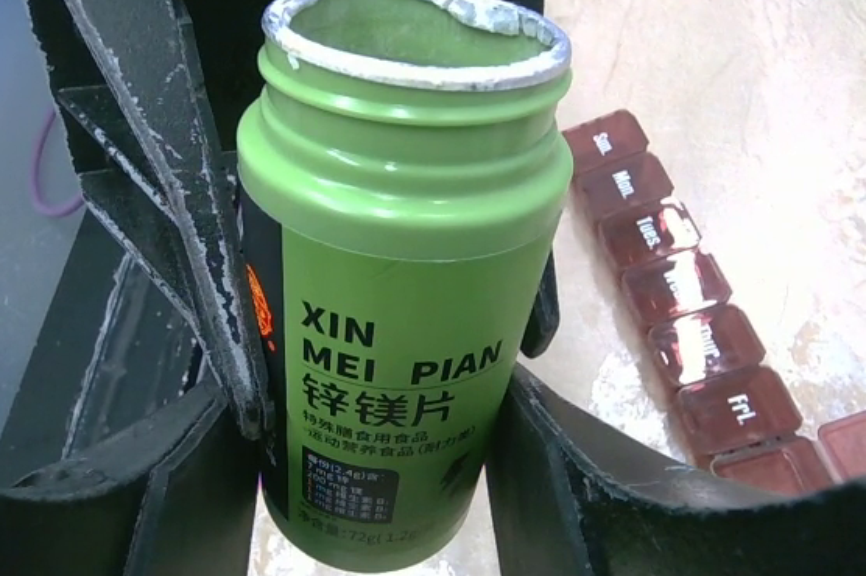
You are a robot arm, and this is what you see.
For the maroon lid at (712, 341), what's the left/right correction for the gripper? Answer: Right 140 millimetres.
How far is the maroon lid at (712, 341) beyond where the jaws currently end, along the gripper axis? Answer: Roughly 63 millimetres.
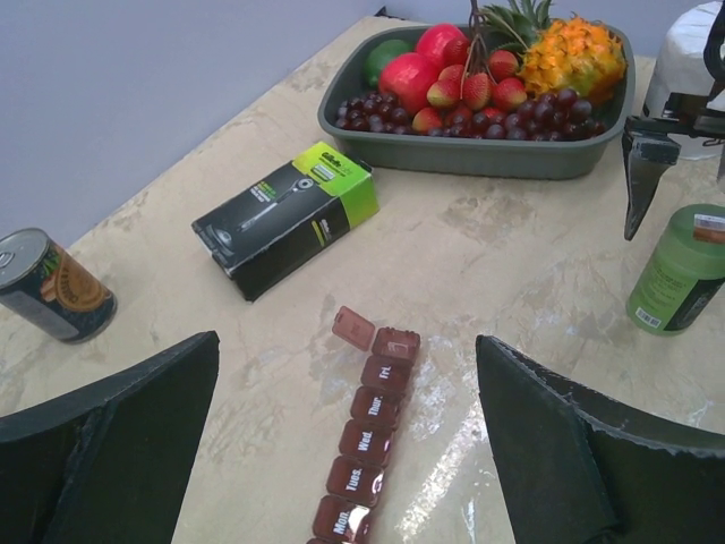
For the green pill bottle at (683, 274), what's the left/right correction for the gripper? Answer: Right 229 millimetres.
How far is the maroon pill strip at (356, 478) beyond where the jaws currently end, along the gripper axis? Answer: Roughly 22 millimetres.
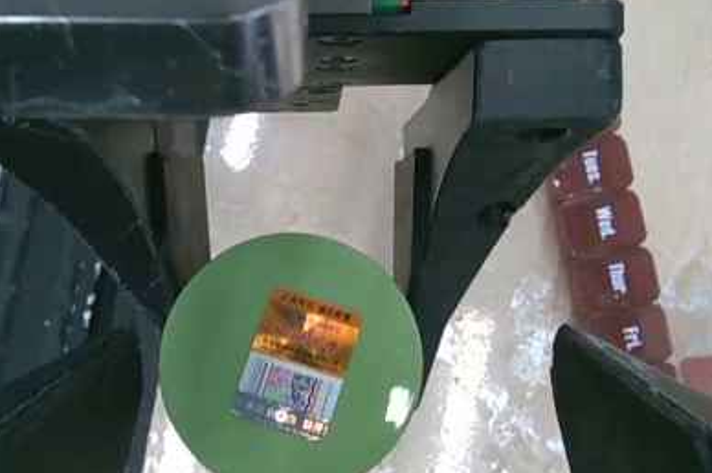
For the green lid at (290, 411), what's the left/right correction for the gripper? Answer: Left 10 millimetres.
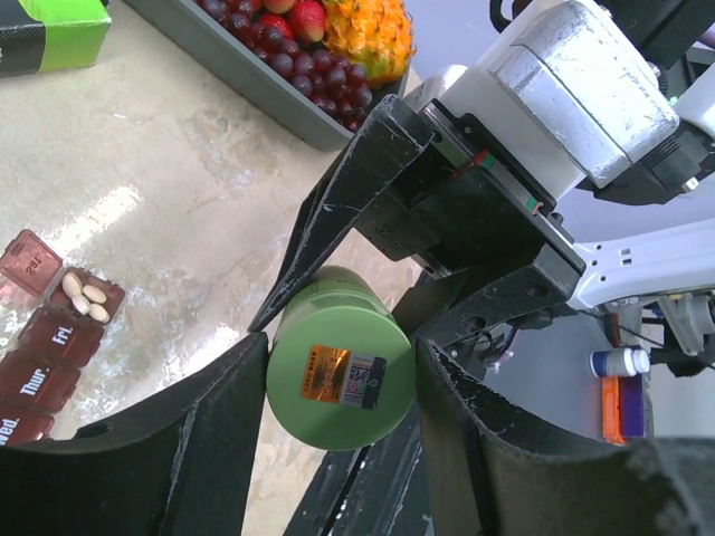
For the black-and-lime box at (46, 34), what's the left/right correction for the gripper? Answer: Left 191 millimetres.
